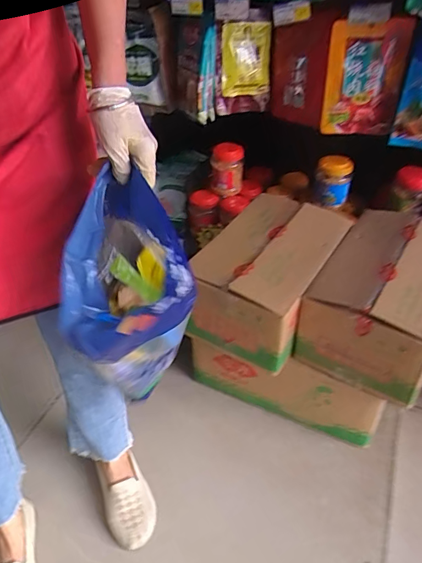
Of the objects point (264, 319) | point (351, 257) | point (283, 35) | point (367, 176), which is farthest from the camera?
point (367, 176)

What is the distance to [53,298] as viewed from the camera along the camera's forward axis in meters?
0.624

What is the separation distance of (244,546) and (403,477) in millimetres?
391

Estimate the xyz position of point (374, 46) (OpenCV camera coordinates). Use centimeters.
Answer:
(35.7, -51.2, 95.4)

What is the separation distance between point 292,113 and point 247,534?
0.972m

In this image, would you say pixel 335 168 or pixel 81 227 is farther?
pixel 335 168

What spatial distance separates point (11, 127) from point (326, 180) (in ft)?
2.876

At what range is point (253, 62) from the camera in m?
1.109

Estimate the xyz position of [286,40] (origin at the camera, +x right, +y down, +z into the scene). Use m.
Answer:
(0.187, -0.594, 1.075)

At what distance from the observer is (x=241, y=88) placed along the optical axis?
3.730ft

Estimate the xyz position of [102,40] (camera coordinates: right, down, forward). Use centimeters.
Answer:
(-11.6, -25.6, 46.1)

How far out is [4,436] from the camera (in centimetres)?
75.8

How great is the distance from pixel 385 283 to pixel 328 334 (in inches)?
5.82

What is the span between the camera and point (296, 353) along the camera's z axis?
94.0 cm

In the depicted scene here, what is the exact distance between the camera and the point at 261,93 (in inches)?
45.74

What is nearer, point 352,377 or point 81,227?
point 81,227

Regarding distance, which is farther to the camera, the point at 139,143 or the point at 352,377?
the point at 352,377

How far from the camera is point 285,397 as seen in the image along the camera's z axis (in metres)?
1.016

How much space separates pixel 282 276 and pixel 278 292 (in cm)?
4.1

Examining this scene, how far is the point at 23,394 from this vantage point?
1.078m

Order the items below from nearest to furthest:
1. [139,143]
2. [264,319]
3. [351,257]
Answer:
1. [139,143]
2. [264,319]
3. [351,257]

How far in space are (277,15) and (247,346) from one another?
71.4cm

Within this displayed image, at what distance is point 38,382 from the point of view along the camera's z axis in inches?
43.57
